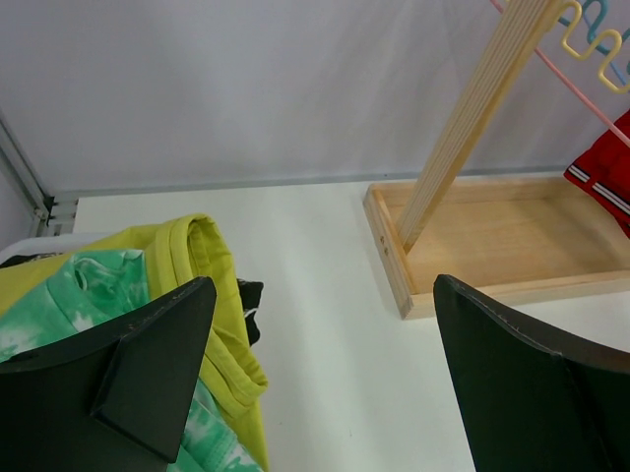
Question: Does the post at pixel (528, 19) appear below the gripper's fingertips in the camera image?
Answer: no

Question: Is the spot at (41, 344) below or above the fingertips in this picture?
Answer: below

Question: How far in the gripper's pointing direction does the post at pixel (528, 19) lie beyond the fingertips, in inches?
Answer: about 10.7 inches

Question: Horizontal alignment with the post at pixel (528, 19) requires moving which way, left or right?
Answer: right

